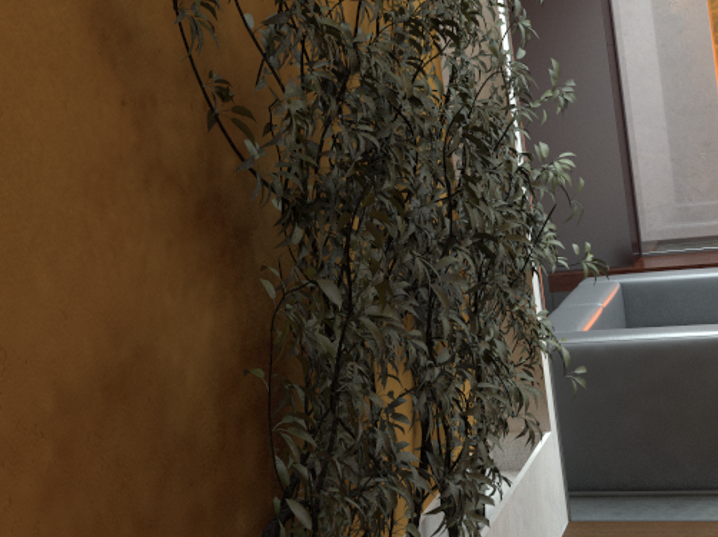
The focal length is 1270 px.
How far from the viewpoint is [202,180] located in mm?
2808

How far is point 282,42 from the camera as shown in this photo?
2805 mm

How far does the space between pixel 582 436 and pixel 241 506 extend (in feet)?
9.42

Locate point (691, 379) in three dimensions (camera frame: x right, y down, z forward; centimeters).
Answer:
(133, 44, 531)

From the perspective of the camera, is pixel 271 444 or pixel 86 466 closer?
pixel 86 466

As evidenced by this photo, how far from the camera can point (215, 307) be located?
111 inches

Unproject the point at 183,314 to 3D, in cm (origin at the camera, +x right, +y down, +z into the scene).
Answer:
(-37, 10, 267)

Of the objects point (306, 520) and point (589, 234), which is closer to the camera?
point (306, 520)

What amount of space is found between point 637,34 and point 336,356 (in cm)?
642

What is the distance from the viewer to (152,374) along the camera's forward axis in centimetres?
252

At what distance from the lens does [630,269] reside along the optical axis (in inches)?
314

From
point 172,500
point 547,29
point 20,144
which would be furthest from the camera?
point 547,29

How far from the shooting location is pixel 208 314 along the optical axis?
110 inches

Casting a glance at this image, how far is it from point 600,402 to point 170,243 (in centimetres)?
318

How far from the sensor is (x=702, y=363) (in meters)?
5.29

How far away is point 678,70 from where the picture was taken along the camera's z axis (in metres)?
8.25

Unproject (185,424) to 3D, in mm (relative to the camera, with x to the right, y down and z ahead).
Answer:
(-360, 324, 2638)

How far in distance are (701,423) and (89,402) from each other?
358 centimetres

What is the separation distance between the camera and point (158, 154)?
2610 millimetres

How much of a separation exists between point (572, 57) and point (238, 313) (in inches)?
215

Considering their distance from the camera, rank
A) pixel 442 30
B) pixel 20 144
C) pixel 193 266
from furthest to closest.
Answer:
pixel 442 30 > pixel 193 266 > pixel 20 144

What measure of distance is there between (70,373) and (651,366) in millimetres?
3563

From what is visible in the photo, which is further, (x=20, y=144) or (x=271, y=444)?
(x=271, y=444)
